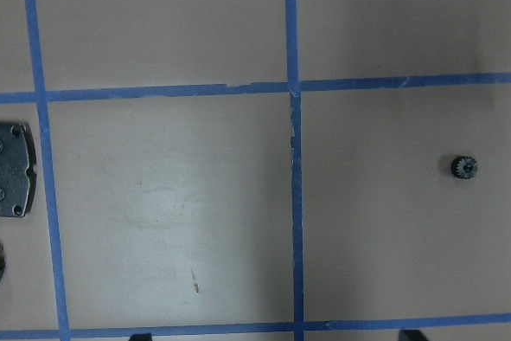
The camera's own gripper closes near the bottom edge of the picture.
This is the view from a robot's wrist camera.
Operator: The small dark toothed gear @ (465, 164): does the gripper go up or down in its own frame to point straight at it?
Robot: up
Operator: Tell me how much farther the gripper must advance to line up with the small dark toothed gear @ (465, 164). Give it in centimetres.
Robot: 23.0
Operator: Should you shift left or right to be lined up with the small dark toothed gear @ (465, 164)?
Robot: right
